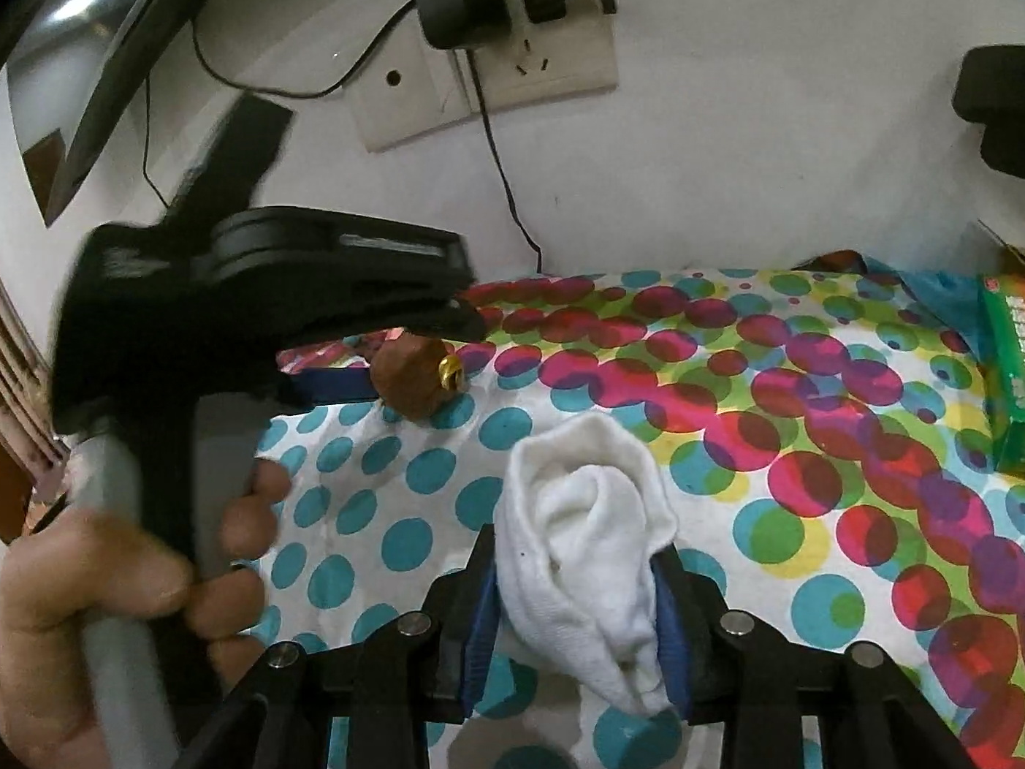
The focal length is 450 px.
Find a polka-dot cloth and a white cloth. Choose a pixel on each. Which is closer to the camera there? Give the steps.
Polka-dot cloth: at (811, 414), depth: about 16.4 cm
White cloth: at (583, 509), depth: about 10.4 cm
Compare the depths: 10.4 < 16.4
Closer: white cloth
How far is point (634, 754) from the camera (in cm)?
9.8
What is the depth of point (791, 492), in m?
0.143
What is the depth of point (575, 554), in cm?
9.8
